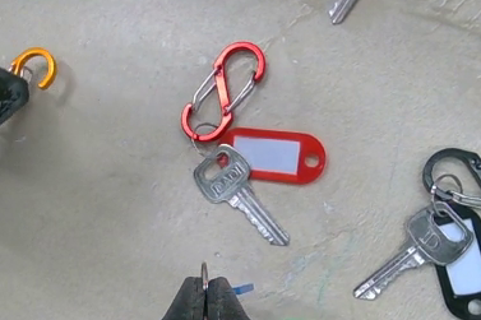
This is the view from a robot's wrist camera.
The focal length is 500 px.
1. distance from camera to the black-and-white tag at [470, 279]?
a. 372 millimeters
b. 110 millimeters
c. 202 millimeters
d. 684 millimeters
c.
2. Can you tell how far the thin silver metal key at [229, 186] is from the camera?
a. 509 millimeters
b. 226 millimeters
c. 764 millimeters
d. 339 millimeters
b.
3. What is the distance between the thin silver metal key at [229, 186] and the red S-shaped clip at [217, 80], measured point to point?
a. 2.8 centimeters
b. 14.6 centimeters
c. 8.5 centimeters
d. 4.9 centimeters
d.
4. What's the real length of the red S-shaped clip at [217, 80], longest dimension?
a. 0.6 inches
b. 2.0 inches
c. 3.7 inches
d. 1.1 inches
b.
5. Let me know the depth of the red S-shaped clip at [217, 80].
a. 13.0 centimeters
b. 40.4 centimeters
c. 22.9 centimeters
c.
